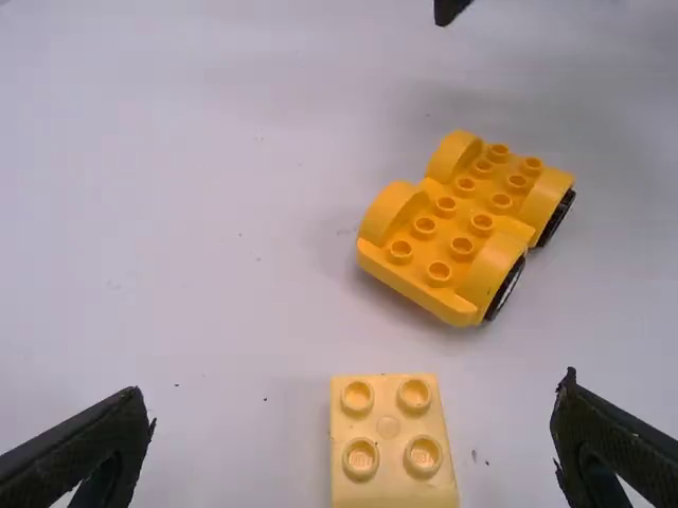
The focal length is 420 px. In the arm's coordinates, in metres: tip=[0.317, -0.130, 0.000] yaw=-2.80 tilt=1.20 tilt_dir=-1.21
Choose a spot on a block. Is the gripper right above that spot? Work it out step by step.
Block: pixel (392, 457)
Going straight down, the gripper lands at: (354, 441)
Error right in the image ≈ 0.010 m
Error up in the image ≈ -0.005 m
Image right, in the arm's axes = (cos(yaw), sin(yaw)) = (cos(-2.80), sin(-2.80)) = (-0.942, -0.335)
Image up, in the arm's axes = (-sin(yaw), cos(yaw)) = (0.335, -0.942)
Move = error right * image right + error up * image up = 0.010 * (-0.942, -0.335) + (-0.005) * (0.335, -0.942) = (-0.011, 0.001) m
New position = tip + move = (0.317, -0.130) + (-0.011, 0.001) = (0.306, -0.129) m
Distance to move = sqrt((-0.011)^2 + 0.001^2) = 0.011 m
Lined up (within 0.02 m)? 0.011 < 0.02, so yes
